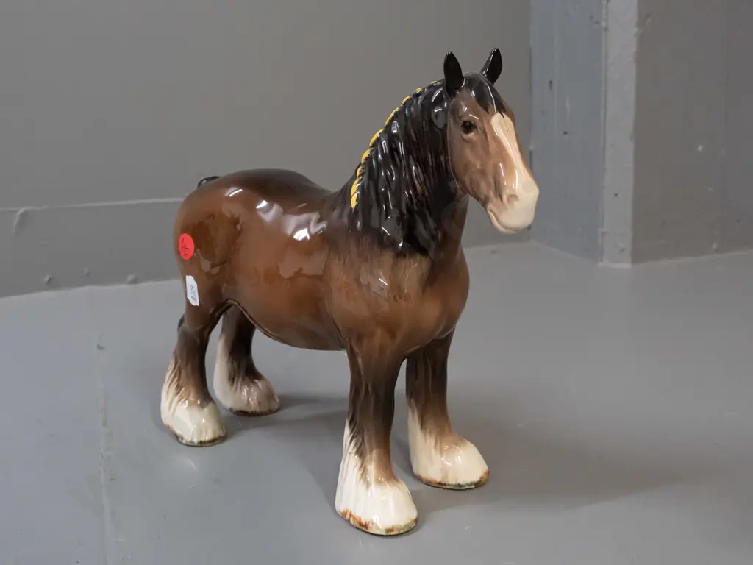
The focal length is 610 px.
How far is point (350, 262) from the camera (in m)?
0.383
